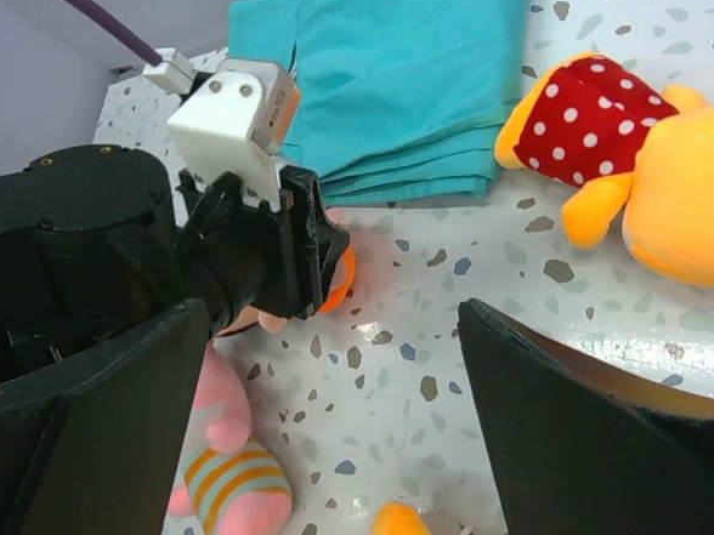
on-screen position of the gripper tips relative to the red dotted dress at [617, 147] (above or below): below
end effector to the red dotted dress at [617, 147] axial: 14 cm
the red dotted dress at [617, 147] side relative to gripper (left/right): right
